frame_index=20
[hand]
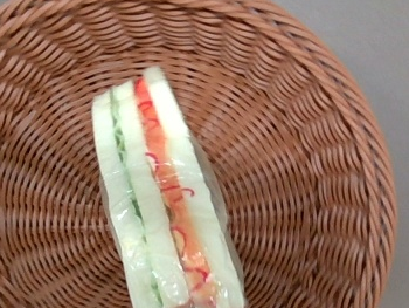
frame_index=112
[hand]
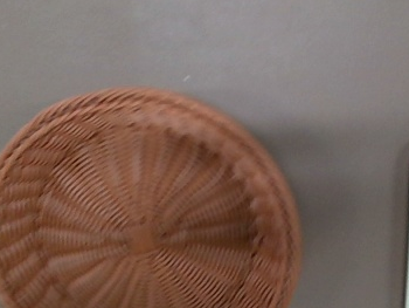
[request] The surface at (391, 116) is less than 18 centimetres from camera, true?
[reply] nope
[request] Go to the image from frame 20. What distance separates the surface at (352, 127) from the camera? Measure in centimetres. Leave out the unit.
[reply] 24.9
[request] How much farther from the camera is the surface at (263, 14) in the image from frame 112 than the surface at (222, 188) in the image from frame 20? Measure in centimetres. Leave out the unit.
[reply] 12.2
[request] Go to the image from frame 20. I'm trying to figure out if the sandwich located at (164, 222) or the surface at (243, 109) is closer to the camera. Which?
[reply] sandwich located at (164, 222)
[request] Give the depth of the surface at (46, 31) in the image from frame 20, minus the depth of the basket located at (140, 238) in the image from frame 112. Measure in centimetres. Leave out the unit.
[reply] -18.6
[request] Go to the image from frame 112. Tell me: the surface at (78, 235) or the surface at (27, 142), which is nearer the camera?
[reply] surface at (27, 142)
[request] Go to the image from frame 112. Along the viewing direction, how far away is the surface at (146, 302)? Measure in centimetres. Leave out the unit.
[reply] 46.2
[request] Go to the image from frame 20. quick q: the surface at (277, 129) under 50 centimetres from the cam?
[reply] yep
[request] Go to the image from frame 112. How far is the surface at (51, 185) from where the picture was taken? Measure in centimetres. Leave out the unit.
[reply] 44.7
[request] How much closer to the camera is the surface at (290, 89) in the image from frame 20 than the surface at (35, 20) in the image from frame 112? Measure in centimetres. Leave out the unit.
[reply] 15.8
